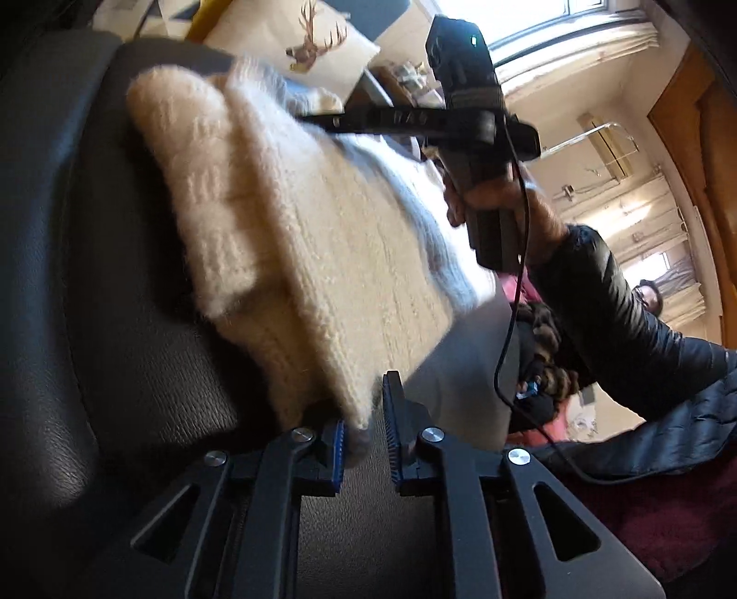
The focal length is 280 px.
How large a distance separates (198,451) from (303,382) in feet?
0.176

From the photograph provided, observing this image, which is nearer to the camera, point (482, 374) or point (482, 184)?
point (482, 184)

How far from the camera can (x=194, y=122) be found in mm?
86

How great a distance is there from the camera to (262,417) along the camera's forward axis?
0.117 m

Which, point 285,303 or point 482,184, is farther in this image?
point 482,184

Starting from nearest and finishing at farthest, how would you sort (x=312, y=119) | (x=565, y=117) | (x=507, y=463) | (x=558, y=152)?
(x=507, y=463) → (x=312, y=119) → (x=565, y=117) → (x=558, y=152)

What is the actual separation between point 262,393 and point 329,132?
0.181 metres

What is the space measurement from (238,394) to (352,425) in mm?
54

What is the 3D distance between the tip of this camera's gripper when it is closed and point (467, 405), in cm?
20.4

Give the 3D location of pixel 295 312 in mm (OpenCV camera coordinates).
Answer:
(-26, 2, 106)

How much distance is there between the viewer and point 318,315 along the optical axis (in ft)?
0.339

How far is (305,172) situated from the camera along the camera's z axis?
127mm

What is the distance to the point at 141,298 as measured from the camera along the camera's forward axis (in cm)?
9.2

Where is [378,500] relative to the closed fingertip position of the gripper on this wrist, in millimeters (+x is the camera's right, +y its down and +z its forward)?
(10, 83, 14)

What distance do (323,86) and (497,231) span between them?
2.398ft

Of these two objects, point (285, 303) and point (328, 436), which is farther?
point (285, 303)

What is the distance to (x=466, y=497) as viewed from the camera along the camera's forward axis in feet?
0.167

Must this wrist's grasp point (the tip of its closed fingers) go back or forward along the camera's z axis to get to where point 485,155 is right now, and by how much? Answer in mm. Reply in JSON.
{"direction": "forward", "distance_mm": 29}

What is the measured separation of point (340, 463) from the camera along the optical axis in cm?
7.3

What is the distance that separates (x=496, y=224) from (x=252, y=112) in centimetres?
19.0

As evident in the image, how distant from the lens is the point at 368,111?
148 millimetres

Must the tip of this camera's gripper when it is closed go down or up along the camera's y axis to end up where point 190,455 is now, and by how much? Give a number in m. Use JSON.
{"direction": "down", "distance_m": 0.023}

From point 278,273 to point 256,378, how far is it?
0.174ft

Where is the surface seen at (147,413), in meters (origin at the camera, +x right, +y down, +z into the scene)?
(-0.082, 0.040, 0.079)

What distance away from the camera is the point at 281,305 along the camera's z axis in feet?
0.352

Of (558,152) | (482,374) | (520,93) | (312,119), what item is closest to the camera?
(312,119)

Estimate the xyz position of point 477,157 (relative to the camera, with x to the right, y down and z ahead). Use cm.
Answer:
(8.3, -10.8, 17.1)
